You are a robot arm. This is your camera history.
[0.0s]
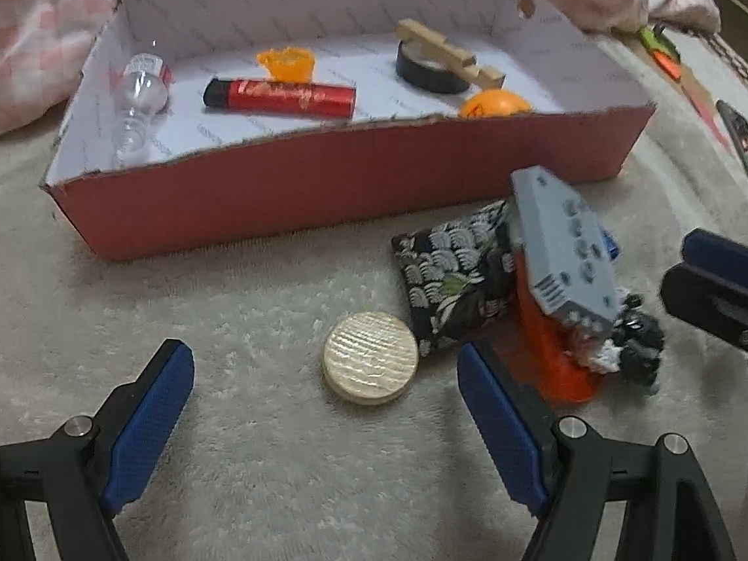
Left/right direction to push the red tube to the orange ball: right.
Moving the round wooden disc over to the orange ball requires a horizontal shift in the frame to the right.
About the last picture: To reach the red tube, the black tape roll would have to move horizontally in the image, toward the left.
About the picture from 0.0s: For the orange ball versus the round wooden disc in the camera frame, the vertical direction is up.
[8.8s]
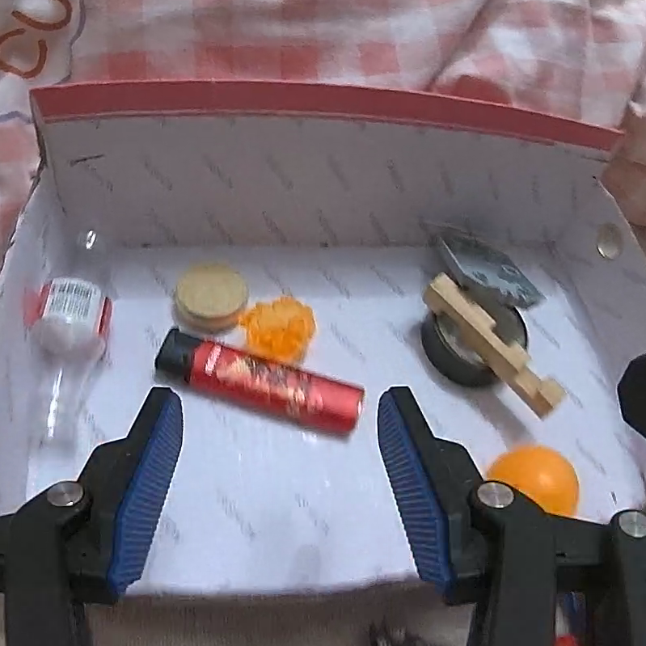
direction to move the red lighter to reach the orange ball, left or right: right
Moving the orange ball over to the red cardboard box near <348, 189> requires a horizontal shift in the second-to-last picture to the left.
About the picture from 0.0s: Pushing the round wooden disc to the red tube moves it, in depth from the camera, farther
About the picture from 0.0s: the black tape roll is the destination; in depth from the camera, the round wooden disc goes farther
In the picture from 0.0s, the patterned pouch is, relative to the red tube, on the right.
